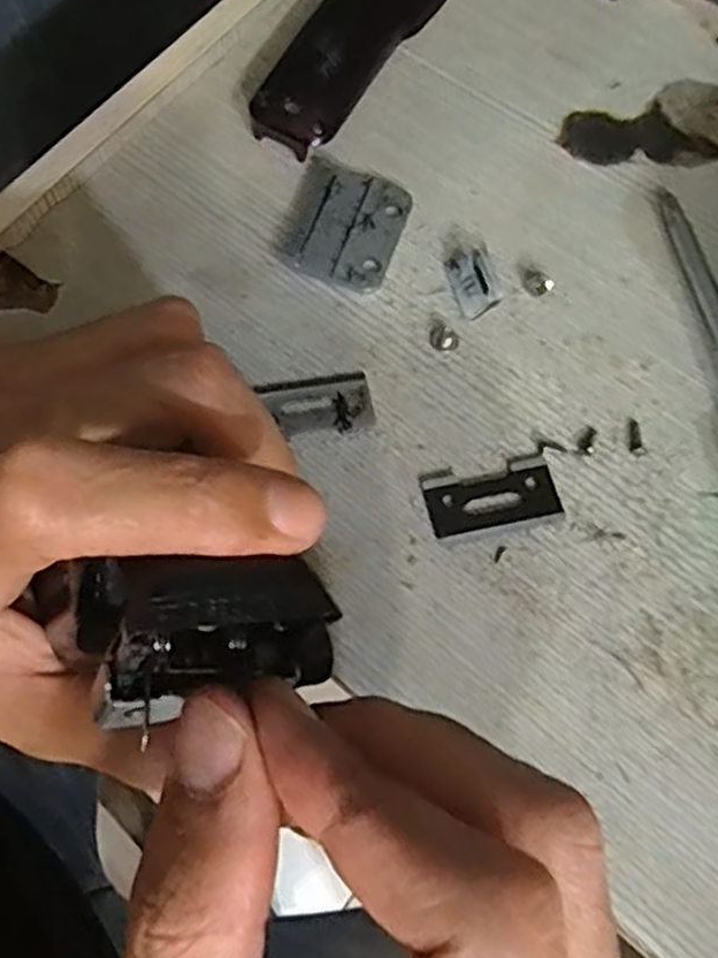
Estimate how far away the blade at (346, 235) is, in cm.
28.9
